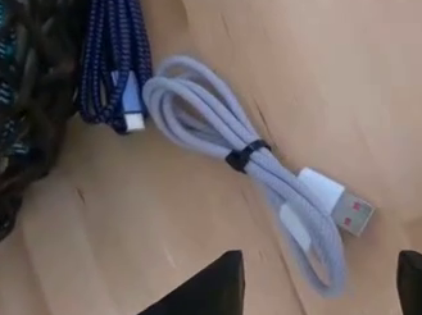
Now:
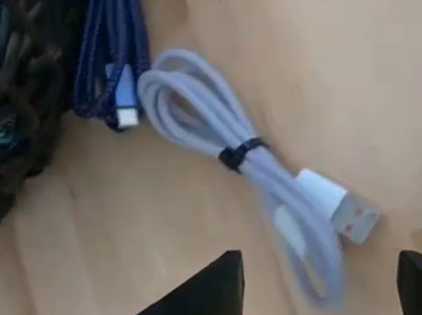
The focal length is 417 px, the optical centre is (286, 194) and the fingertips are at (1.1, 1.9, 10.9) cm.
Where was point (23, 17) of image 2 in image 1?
[39, 34]
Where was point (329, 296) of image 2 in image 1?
[332, 284]
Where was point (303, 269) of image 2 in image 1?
[307, 260]
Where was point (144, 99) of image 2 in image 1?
[149, 103]
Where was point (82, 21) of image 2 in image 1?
[84, 29]
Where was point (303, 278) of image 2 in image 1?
[307, 268]
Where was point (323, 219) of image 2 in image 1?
[325, 215]
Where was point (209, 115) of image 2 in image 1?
[214, 119]
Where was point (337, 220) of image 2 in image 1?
[337, 215]
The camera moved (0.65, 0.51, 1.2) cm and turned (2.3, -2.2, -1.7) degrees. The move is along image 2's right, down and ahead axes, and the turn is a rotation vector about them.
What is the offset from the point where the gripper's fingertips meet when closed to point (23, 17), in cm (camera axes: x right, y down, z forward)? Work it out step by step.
Match in image 1: (39, 34)
Lens distortion: small
Corrected for the turn = (39, 34) rotated by (-2.3, 2.2, 1.7) degrees = (68, 49)
Disparity in x = 68 - 23 = 45 px
Pixels from centre = 68 - 286 = -218 px
Depth = (focal length * move right - pixels from centre * move ahead) / disparity = (417 * 0.65 - (-218) * 1.2) / 45 = (271.05 - (-261.6)) / 45 = 532.65 / 45 = 11.8 cm
Right of the camera = (x - centre x) * depth / focal length = (23 - 286) * 11.8 / 417 = -7.4 cm
Down from the camera = (y - centre y) * depth / focal length = (17 - 194) * 11.8 / 417 = -5.0 cm
Offset = (right, down, depth) - fingertips = (-7.4, -5.0, 11.8) - (1.1, 1.9, 10.9) = (-8.5, -6.9, 0.9) cm
Is that point where the fingertips would close? no
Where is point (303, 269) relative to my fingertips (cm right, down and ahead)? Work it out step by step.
Match in image 1: (307, 260)
Lens distortion: small
Corrected for the turn = (307, 260) rotated by (-2.3, 2.2, 1.7) degrees = (321, 278)
Disparity in x = 321 - 303 = 18 px
Pixels from centre = 321 - 286 = 35 px
Depth = (focal length * move right - pixels from centre * move ahead) / disparity = (417 * 0.65 - 35 * 1.2) / 18 = (271.05 - 42) / 18 = 229.05 / 18 = 12.7 cm
Right of the camera = (x - centre x) * depth / focal length = (303 - 286) * 12.7 / 417 = 0.5 cm
Down from the camera = (y - centre y) * depth / focal length = (269 - 194) * 12.7 / 417 = 2.3 cm
Offset = (right, down, depth) - fingertips = (0.5, 2.3, 12.7) - (1.1, 1.9, 10.9) = (-0.6, 0.4, 1.8) cm
Is that point where the fingertips would close? no
